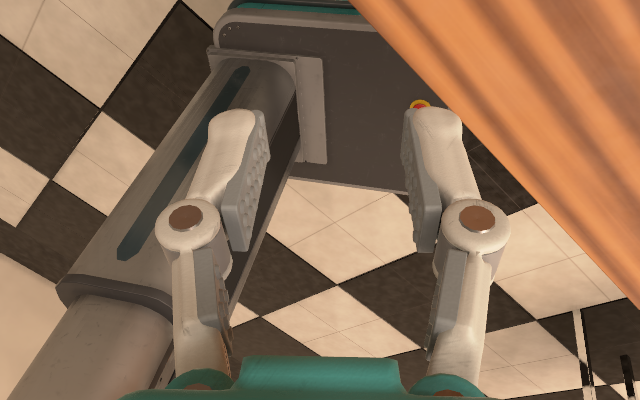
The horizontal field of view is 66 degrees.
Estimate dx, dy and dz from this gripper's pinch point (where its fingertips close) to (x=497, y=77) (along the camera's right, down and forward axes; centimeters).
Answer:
(16.1, -10.3, 33.3)

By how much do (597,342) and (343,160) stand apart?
1504mm

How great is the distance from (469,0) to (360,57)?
67.2cm

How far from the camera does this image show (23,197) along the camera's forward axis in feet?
7.541

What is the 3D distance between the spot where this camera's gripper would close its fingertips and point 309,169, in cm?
123.0

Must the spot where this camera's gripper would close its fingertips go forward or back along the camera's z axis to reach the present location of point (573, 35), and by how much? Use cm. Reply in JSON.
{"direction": "forward", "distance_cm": 29.0}

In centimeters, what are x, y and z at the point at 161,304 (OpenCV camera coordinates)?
(-22.2, 14.7, 68.6)

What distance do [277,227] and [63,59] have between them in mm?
968

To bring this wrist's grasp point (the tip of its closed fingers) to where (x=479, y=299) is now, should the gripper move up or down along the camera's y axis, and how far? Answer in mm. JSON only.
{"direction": "down", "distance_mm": 27}

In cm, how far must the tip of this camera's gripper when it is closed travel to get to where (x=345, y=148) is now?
115.0

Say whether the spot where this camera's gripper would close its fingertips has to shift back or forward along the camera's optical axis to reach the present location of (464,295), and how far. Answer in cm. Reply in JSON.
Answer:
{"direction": "back", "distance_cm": 3.7}

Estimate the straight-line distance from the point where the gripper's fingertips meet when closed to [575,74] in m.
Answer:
0.398

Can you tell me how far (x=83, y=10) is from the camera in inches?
57.72

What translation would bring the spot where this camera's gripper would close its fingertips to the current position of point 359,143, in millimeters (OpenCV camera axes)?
(97, -133, 1119)

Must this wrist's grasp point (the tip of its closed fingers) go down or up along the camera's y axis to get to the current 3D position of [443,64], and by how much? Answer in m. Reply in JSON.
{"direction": "up", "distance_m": 0.116}

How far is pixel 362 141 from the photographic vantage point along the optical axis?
123.2cm

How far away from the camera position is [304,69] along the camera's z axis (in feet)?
3.651

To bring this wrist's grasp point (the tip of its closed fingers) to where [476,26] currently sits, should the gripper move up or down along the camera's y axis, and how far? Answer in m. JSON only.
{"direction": "up", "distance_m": 0.140}

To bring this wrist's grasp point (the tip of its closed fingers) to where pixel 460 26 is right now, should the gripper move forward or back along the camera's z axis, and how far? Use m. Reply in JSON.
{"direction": "forward", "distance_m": 0.308}

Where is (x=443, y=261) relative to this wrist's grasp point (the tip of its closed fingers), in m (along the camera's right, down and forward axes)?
(0.021, 0.023, -0.022)
